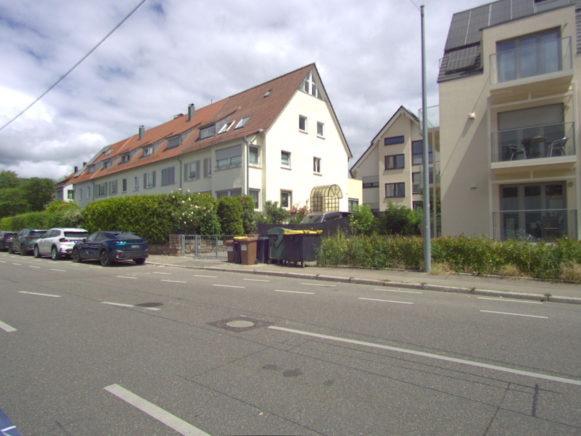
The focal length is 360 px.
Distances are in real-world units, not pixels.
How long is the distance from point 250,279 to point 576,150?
1220cm

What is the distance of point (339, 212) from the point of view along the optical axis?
31613mm

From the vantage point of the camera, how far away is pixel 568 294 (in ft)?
27.6

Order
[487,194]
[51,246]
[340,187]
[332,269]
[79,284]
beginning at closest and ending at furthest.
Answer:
[79,284] → [332,269] → [487,194] → [51,246] → [340,187]

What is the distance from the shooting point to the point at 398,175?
36188 millimetres

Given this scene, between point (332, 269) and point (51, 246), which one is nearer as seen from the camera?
point (332, 269)

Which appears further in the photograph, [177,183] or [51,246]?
[177,183]

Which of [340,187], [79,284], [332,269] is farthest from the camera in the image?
[340,187]

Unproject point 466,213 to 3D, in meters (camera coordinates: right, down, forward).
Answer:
(7.02, -0.17, 15.08)

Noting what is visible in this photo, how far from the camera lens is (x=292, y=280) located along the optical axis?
11.6 metres

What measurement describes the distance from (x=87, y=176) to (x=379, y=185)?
37.5m

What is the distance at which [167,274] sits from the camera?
42.0 feet

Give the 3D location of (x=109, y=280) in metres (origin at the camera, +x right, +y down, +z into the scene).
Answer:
(-5.67, 1.90, 10.95)

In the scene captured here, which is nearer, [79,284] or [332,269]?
[79,284]

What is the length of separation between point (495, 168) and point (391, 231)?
37.7 ft

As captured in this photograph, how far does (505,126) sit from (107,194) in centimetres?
4015

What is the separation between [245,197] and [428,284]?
1562 cm

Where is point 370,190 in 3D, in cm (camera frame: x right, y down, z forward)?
(818, -276, 3819)

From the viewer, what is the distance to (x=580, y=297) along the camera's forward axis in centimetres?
820

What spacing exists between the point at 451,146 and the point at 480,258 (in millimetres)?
6108

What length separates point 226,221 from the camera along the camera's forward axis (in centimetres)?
2122

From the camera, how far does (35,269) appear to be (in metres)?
14.2

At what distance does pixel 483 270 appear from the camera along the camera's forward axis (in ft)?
35.5
